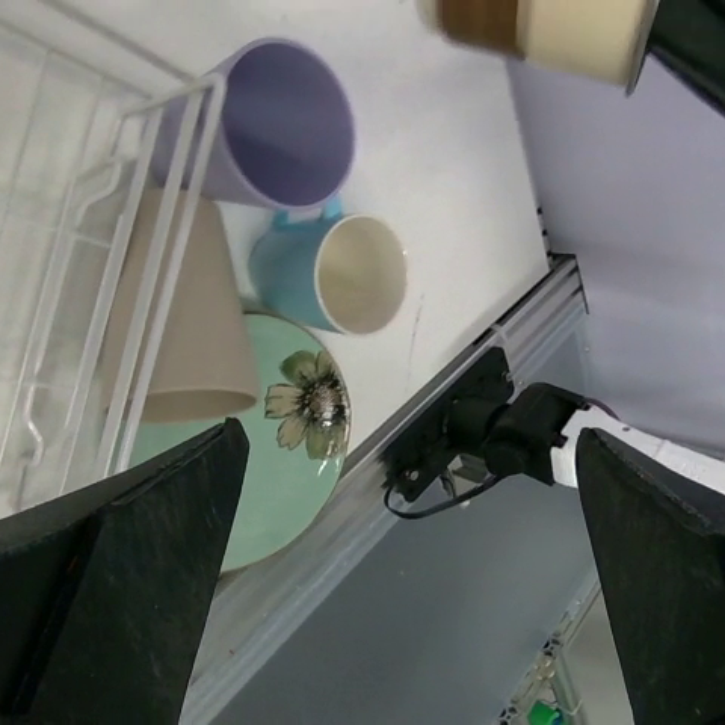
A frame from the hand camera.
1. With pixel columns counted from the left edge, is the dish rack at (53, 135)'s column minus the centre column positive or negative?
negative
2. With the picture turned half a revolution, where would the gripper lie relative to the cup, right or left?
left
